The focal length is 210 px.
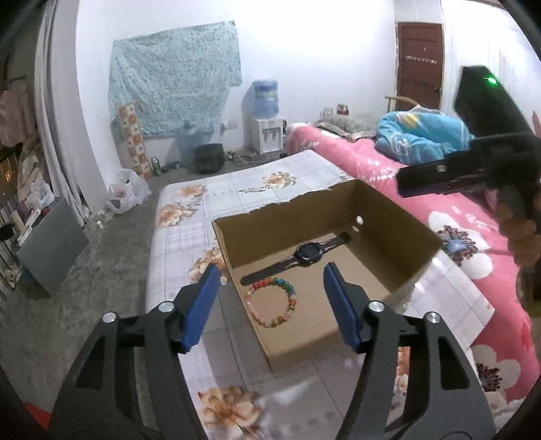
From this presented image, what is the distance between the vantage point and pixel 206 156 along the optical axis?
5.440 feet

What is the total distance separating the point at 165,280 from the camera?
1.140ft

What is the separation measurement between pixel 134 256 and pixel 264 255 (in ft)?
3.28

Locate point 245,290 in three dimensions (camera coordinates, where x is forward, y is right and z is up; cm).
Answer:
(33.2, -4.5, -12.8)

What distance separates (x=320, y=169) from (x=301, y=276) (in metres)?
0.41

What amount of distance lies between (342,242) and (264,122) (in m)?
1.75

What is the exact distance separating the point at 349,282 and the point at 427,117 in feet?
2.69

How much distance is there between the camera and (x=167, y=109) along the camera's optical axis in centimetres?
163.3

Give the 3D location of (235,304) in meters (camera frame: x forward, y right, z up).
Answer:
(0.315, -0.061, -0.146)

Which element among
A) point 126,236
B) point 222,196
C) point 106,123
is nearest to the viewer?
point 222,196

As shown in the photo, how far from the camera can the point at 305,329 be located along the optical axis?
0.896 ft

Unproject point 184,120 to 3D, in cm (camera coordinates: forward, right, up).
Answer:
(176.4, -87.2, 93.1)

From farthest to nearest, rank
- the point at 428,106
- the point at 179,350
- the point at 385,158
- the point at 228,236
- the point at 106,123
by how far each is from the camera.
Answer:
the point at 428,106
the point at 106,123
the point at 385,158
the point at 228,236
the point at 179,350

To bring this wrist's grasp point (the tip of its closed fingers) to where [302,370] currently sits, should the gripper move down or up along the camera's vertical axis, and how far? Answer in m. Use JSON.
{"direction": "down", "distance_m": 0.178}

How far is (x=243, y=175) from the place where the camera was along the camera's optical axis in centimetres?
69.3

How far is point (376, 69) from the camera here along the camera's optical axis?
2.04m

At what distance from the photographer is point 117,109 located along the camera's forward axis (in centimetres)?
128.4

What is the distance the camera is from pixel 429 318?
61mm

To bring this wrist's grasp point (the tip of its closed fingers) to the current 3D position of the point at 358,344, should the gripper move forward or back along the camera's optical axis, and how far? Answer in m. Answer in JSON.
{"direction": "back", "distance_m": 0.069}

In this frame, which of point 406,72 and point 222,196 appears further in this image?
point 406,72

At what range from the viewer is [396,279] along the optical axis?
323 mm

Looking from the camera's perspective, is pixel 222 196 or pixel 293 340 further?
pixel 222 196

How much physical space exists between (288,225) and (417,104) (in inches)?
76.35

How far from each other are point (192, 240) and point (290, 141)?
735 millimetres

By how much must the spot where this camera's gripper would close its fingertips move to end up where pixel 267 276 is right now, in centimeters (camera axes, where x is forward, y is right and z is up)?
(22.3, -0.8, -7.2)

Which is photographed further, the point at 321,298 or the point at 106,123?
the point at 106,123

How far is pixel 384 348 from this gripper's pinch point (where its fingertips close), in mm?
88
